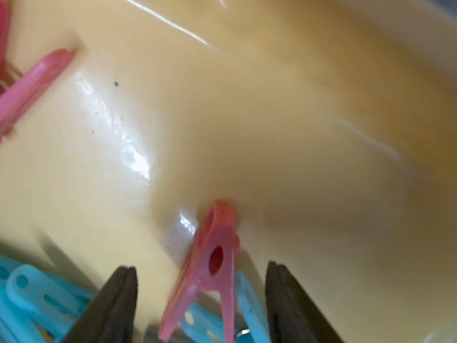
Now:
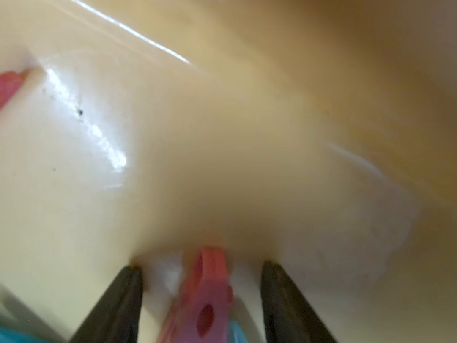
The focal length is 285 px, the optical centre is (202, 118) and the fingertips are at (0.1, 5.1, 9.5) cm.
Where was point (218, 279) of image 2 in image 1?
[227, 226]
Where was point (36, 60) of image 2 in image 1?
[82, 41]
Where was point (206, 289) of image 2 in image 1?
[216, 234]
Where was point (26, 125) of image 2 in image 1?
[72, 94]
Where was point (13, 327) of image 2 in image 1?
[53, 272]
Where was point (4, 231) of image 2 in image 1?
[49, 186]
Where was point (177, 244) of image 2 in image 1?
[195, 195]
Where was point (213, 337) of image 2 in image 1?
[222, 276]
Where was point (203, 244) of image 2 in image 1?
[217, 196]
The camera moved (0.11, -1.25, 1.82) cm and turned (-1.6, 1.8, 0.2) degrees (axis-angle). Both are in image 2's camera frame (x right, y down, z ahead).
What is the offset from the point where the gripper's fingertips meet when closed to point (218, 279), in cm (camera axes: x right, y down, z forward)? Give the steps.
In image 1: (227, 226)
Lens distortion: small
Without the rotation = (227, 226) rotated by (1.6, -1.8, -0.2) degrees = (218, 217)
Shift in y = 217 - 279 = -62 px
Pixels from centre = 217 - 118 = 99 px
Depth = (focal length · move down - pixels from centre · move ahead) / shift = (285 · (-1.25) - 99 · 1.82) / (-62) = (-356.25 - 180.18) / (-62) = -536.43 / (-62) = 8.7 cm
Right of the camera ≈ 0.5 cm
Down from the camera ≈ 4.5 cm
From the fingertips = (right, down, depth) - fingertips = (0.5, 4.5, 8.7) - (0.1, 5.1, 9.5) = (0.4, -0.6, -0.8) cm
Between the fingers? yes
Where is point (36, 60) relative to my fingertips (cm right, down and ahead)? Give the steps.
In image 1: (82, 41)
Lens distortion: small
Without the rotation = (82, 41) rotated by (1.6, -1.8, -0.2) degrees = (70, 32)
Shift in x = 70 - 36 = 34 px
Pixels from centre = 70 - 202 = -132 px
Depth = (focal length · move right - pixels from centre · move ahead) / shift = (285 · 0.11 - (-132) · 1.82) / 34 = (31.35 - (-240.24)) / 34 = 271.59 / 34 = 8.0 cm
Right of the camera = (x - centre x) · depth / focal length = (36 - 202) · 8.0 / 285 = -4.7 cm
Down from the camera = (y - centre y) · depth / focal length = (60 - 118) · 8.0 / 285 = -1.6 cm
From the fingertips = (right, down, depth) - fingertips = (-4.7, -1.6, 8.0) - (0.1, 5.1, 9.5) = (-4.8, -6.7, -1.5) cm
Between the fingers? no
